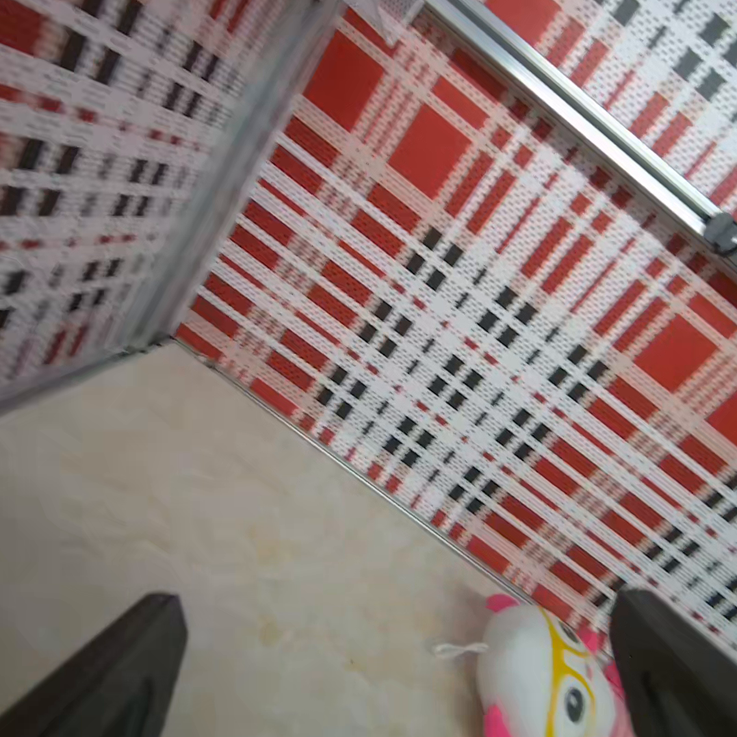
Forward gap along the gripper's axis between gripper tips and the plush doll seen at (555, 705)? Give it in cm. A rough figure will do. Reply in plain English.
Only counting the approach direction, the plush doll seen at (555, 705) is forward of the fingertip plane by 15 centimeters.
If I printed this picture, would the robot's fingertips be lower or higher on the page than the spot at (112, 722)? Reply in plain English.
In the picture, the robot's fingertips appear higher than the spot at (112, 722).
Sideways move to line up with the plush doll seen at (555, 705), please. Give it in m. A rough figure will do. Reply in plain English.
To line the gripper up with the plush doll seen at (555, 705), it needs to move 0.13 meters to the right.
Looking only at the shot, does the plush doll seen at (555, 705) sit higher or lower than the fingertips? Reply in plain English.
In the shot, the plush doll seen at (555, 705) appears lower than the fingertips.
